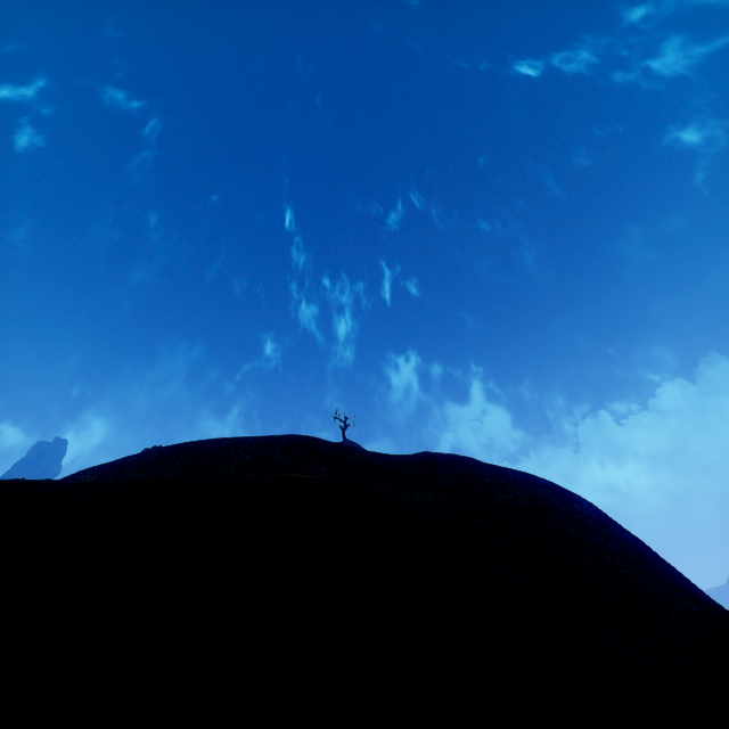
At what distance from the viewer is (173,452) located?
6805mm

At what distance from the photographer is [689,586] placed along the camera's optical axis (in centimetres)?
412

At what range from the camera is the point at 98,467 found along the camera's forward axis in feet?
22.8

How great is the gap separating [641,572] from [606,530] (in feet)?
2.09

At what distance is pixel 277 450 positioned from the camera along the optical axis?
23.7 feet

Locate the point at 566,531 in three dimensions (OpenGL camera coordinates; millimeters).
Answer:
(2383, -1967, -4297)

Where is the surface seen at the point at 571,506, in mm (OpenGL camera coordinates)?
(2792, -1915, -4922)

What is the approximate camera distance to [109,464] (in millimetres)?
6902

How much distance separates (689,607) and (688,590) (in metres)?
0.45

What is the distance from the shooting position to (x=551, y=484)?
564 cm

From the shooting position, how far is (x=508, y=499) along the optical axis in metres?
4.98

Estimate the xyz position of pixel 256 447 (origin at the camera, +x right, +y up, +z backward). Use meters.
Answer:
(-2.18, -1.67, -7.37)

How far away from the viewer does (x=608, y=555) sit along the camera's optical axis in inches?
160

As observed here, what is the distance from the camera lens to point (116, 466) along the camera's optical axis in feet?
21.7
